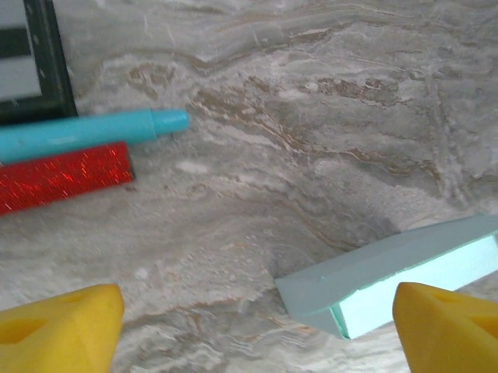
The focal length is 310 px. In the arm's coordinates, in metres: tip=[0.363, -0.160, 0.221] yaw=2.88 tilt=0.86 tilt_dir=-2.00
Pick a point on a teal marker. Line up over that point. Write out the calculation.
Teal marker: at (85, 131)
Where the gripper would land: (215, 310)
Offset right in the picture: about -0.128 m
Offset up in the picture: about 0.150 m
Picture right, in the arm's axes = (cos(yaw), sin(yaw)) = (cos(2.88), sin(2.88)) = (-0.966, 0.259)
Picture up, in the arm's axes = (-sin(yaw), cos(yaw)) = (-0.259, -0.966)
Move = offset right * picture right + offset up * picture up = -0.128 * (-0.966, 0.259) + 0.150 * (-0.259, -0.966) = (0.085, -0.178) m
Target = tip + move = (0.363, -0.160) + (0.085, -0.178) = (0.448, -0.338) m
Length of the move = sqrt(0.085^2 + (-0.178)^2) = 0.197 m
Already lined up (within 0.02 m)? 0.197 >= 0.02, so no
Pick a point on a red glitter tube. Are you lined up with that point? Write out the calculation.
Red glitter tube: at (62, 176)
Where the gripper would land: (215, 310)
Offset right in the picture: about -0.137 m
Offset up in the picture: about 0.103 m
Picture right, in the arm's axes = (cos(yaw), sin(yaw)) = (cos(2.88), sin(2.88)) = (-0.966, 0.259)
Picture up, in the arm's axes = (-sin(yaw), cos(yaw)) = (-0.259, -0.966)
Move = offset right * picture right + offset up * picture up = -0.137 * (-0.966, 0.259) + 0.103 * (-0.259, -0.966) = (0.106, -0.135) m
Target = tip + move = (0.363, -0.160) + (0.106, -0.135) = (0.469, -0.295) m
Length of the move = sqrt(0.106^2 + (-0.135)^2) = 0.172 m
Lined up (within 0.02 m)? 0.172 >= 0.02, so no
